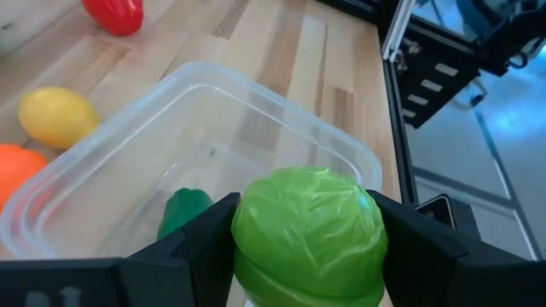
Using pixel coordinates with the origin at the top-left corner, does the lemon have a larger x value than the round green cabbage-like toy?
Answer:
no
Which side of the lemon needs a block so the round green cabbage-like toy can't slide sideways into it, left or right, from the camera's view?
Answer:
right
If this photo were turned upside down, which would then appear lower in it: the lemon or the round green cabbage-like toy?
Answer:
the lemon
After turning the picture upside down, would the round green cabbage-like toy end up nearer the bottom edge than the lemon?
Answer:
no
